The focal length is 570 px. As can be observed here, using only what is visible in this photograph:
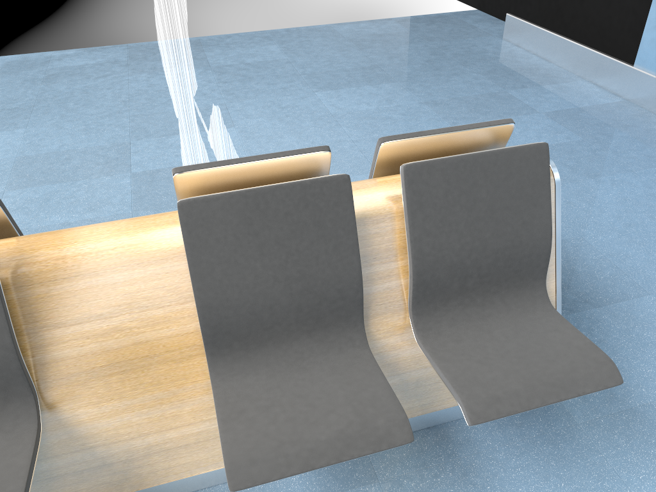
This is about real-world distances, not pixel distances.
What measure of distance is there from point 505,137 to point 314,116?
2497 millimetres

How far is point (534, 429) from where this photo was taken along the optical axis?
6.44ft

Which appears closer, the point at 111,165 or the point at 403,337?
the point at 403,337

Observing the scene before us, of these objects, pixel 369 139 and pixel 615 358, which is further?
pixel 369 139

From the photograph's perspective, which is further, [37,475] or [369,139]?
[369,139]

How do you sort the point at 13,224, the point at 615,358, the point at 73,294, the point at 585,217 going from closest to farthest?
the point at 73,294 → the point at 13,224 → the point at 615,358 → the point at 585,217

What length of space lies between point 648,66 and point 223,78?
3.39 metres

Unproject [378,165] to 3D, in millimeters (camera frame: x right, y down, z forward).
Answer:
(170, -269, 1901)

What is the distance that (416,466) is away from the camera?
1.86 metres

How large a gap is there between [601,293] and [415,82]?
284 centimetres

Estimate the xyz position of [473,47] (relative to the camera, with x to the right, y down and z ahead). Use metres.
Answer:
(1.45, -1.97, 5.63)

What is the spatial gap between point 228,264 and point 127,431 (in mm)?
607

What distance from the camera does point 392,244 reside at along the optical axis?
1.78 m

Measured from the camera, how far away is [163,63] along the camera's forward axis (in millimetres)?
2258

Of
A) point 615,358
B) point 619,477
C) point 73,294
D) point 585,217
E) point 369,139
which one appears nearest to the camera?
point 73,294

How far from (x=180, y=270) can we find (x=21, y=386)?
523 mm

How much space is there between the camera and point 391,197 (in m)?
1.76

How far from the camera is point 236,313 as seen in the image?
1.63 m

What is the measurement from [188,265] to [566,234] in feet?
6.96

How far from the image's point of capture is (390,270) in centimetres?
180

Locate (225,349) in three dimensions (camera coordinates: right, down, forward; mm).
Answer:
(-303, 305, 1677)

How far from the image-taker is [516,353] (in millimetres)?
1717

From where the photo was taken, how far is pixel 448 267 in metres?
1.77
